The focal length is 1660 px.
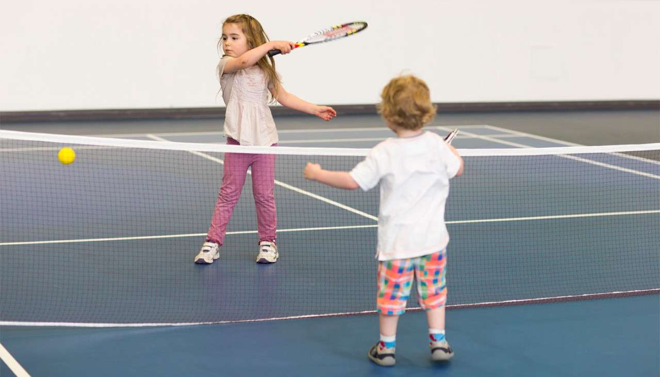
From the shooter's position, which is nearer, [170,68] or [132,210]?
[132,210]

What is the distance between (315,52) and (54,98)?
4.77 meters

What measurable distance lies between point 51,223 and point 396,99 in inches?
239

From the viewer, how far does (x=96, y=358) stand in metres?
6.97

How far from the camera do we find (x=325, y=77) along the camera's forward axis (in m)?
28.6

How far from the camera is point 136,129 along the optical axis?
946 inches

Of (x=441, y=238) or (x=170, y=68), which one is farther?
(x=170, y=68)

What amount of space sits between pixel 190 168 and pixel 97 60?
9.73m

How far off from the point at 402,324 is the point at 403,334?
0.99ft

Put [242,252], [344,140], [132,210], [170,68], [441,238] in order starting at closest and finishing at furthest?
[441,238] → [242,252] → [132,210] → [344,140] → [170,68]

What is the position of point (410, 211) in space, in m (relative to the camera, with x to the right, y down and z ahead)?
(0.31, 0.09, 6.50)

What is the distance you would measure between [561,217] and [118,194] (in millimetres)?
4152

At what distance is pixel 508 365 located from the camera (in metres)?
6.86

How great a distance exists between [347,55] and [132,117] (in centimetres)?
427

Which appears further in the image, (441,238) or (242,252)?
(242,252)

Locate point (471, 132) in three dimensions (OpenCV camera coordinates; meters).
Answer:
(2.08, -0.83, 24.38)

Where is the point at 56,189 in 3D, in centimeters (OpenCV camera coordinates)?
(-250, 1, 1518)

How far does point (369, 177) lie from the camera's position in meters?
6.35

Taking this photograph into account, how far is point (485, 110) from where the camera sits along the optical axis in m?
30.3

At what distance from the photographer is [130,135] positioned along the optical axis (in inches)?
890

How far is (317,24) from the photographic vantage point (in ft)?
92.9

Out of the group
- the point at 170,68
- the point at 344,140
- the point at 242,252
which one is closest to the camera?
the point at 242,252

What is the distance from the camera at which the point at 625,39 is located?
31.7 meters
